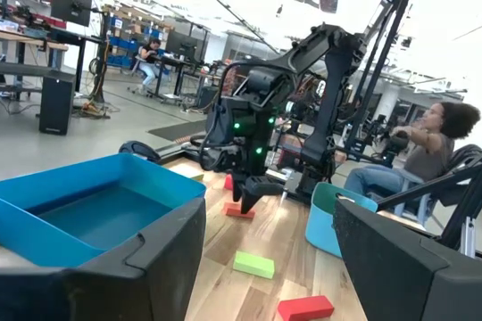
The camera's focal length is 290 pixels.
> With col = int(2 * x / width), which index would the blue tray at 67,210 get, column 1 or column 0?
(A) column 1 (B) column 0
B
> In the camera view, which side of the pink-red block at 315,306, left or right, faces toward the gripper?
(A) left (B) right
A
